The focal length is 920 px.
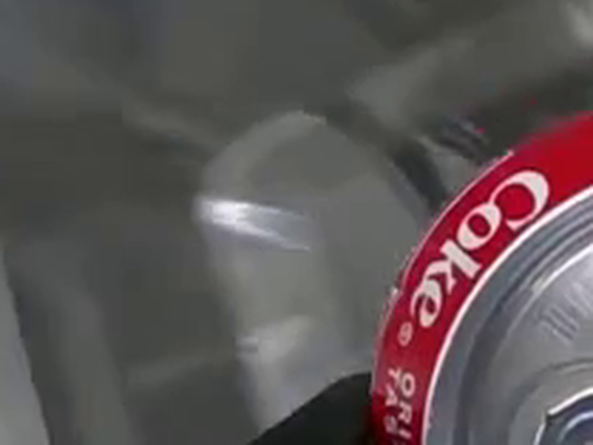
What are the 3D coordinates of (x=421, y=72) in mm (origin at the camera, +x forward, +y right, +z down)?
(296, 40, -48)

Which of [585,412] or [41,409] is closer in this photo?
[585,412]

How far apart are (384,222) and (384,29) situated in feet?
0.21

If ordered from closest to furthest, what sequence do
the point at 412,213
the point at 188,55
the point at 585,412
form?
the point at 585,412, the point at 412,213, the point at 188,55

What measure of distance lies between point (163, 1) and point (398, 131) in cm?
9.9

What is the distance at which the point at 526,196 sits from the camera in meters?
0.08

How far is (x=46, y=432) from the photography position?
13.05 inches

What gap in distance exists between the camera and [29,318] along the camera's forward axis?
341mm

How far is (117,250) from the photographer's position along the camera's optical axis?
13.03 inches

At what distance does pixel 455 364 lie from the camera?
3.28 inches

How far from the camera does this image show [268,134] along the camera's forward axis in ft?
1.03

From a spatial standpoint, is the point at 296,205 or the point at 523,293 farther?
the point at 296,205

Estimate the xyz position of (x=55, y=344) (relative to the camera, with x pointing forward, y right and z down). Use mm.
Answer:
(335, -77, 41)

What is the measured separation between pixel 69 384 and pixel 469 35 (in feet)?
0.57

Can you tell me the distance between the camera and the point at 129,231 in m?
0.33

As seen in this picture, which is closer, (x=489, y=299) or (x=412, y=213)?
(x=489, y=299)

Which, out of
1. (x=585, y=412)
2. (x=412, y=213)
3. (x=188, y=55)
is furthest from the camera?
(x=188, y=55)

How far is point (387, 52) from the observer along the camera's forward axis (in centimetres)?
30.2

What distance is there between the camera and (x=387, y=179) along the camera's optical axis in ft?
0.97

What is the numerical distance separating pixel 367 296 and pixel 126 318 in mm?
84

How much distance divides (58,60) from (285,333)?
129 millimetres

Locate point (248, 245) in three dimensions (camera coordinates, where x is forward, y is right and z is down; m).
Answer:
(0.311, -0.014, 0.008)
